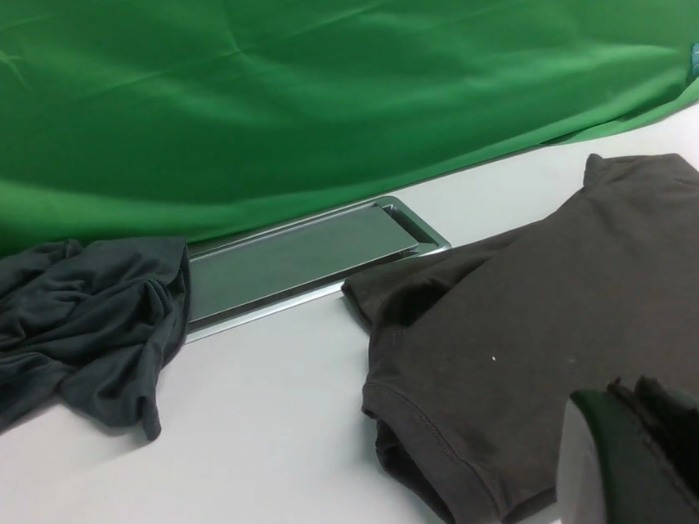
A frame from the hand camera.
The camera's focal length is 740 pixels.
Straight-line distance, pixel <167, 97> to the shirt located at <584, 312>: 35 cm.
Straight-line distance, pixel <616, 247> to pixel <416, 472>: 25 cm.
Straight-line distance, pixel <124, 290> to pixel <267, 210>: 18 cm.
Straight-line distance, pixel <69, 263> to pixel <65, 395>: 9 cm.
